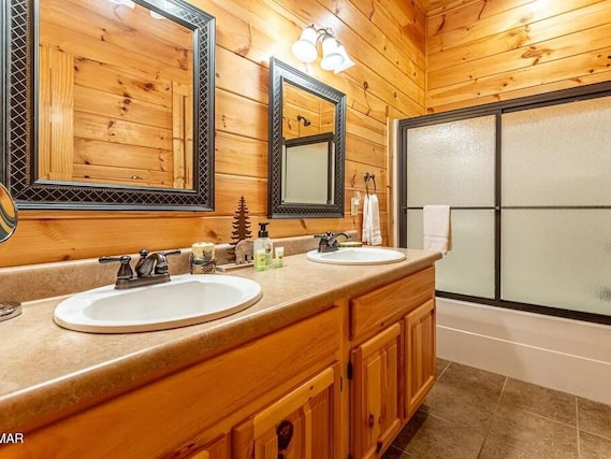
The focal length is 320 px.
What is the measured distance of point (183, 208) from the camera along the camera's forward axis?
114 centimetres

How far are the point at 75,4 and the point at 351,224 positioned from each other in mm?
1595

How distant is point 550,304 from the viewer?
191 cm

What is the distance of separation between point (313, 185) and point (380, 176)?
85cm

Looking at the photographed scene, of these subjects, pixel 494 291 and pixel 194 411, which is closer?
pixel 194 411

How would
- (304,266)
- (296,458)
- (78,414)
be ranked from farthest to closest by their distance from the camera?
1. (304,266)
2. (296,458)
3. (78,414)

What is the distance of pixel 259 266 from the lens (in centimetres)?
119

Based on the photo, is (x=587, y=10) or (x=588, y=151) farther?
(x=587, y=10)

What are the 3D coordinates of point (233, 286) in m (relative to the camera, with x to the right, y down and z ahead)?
(-0.20, 0.16, 0.92)

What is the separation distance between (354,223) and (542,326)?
1.31 metres

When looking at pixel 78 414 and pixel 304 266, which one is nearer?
pixel 78 414

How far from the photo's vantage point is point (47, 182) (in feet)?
2.85

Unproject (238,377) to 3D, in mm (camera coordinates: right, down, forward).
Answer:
(-136, 304, 660)

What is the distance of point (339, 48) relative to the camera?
170cm

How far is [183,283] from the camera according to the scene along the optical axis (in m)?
0.98

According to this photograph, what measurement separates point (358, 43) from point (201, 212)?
1635 mm

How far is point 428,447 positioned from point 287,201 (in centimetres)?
129

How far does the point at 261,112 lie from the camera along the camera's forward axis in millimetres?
1427

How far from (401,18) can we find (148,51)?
229cm

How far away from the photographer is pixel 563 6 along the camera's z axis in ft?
7.61

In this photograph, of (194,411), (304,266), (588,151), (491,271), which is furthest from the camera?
(491,271)

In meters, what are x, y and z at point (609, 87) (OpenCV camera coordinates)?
(1.70, -0.79, 1.72)

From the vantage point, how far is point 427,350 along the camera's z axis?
150 cm
